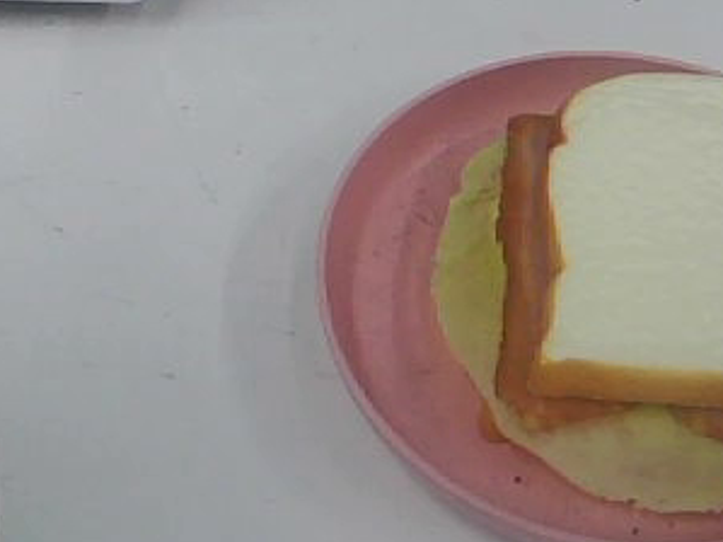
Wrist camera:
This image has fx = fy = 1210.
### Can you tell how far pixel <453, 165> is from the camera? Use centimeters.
46.1cm

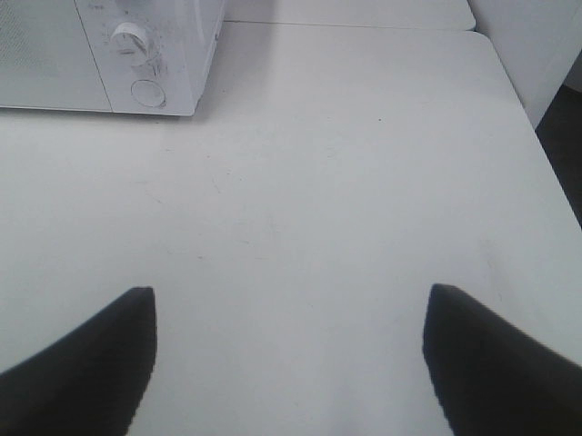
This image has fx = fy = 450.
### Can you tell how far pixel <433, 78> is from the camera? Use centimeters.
60.5cm

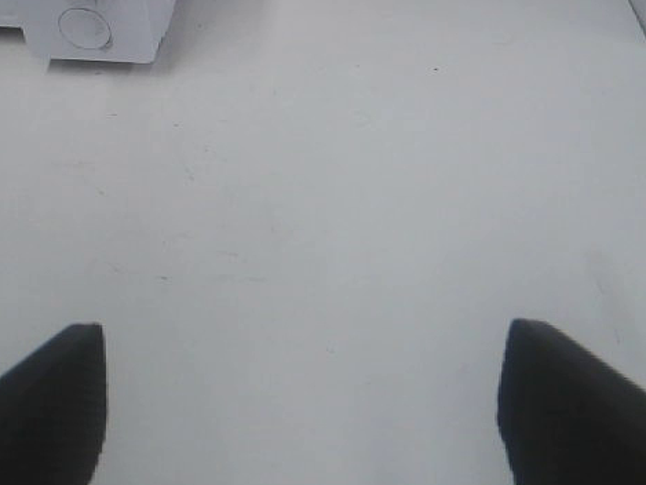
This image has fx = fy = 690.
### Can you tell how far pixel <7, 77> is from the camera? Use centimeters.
51.2cm

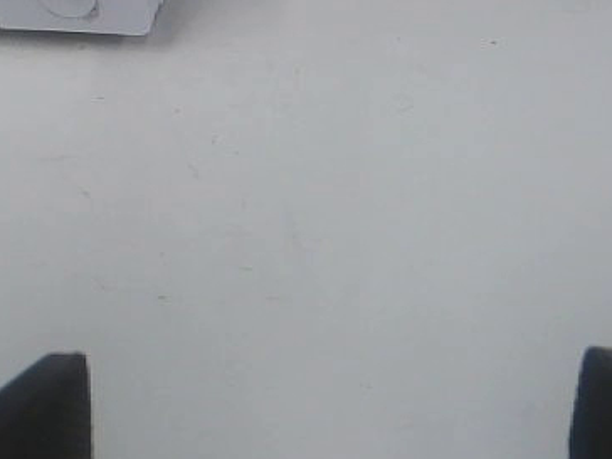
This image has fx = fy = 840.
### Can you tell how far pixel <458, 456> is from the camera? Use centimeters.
36.1cm

